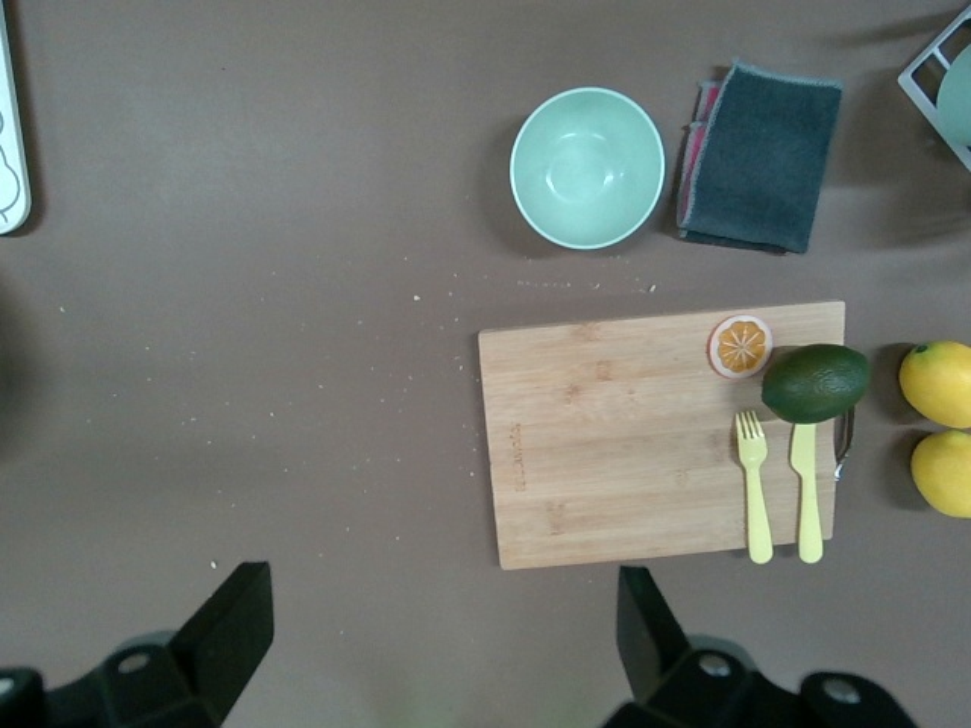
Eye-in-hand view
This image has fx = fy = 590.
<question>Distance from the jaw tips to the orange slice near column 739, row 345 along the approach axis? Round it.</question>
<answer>approx. 36 cm</answer>
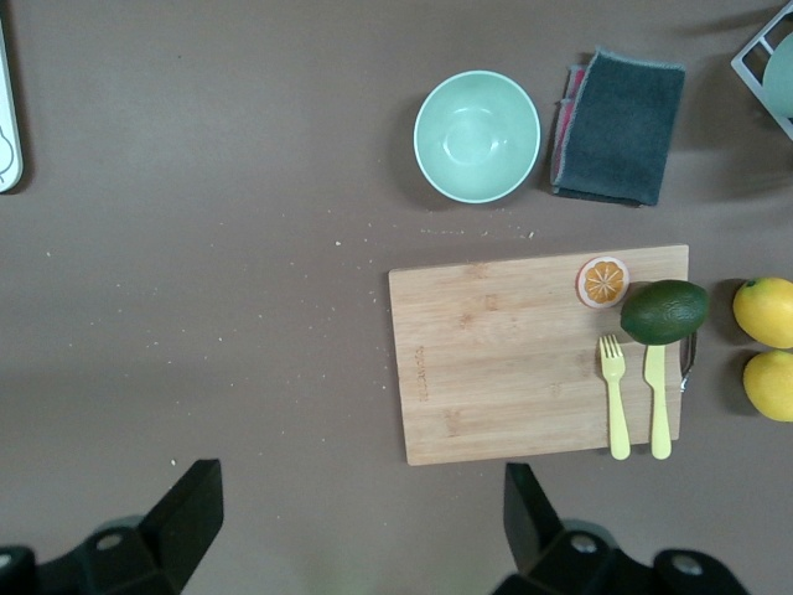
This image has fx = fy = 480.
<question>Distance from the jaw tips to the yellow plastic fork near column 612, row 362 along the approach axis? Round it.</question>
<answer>approx. 37 cm</answer>
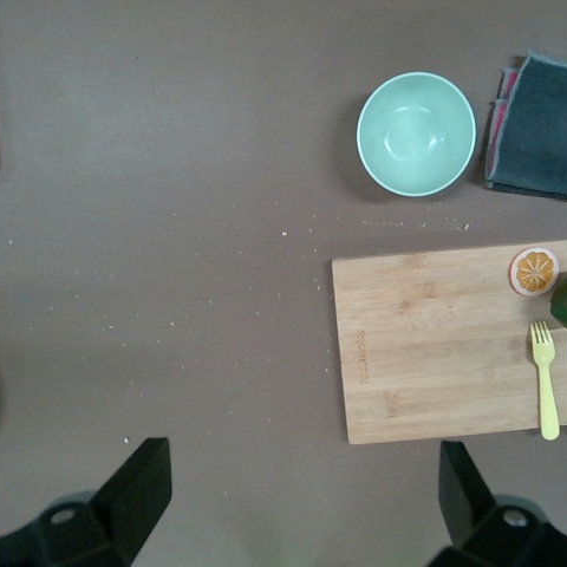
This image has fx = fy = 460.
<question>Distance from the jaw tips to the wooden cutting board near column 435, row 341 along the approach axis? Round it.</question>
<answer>approx. 38 cm</answer>
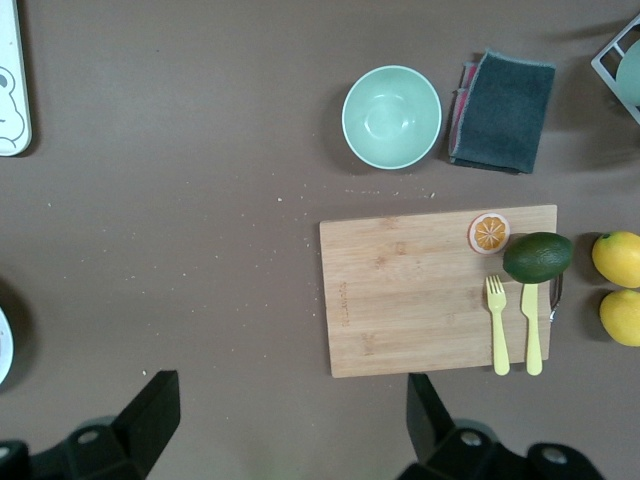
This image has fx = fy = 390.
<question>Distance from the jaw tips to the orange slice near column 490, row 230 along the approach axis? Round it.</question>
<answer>approx. 37 cm</answer>
